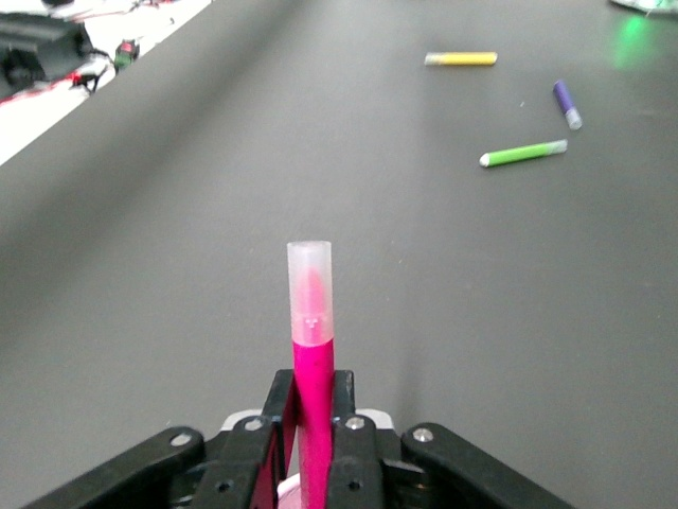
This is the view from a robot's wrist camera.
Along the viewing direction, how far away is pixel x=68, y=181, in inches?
19.9

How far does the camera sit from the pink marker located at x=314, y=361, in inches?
5.5

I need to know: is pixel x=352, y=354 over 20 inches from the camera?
no

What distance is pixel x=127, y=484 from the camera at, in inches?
3.7

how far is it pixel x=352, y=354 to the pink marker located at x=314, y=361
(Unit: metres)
0.223

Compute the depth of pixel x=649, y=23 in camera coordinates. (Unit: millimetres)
895

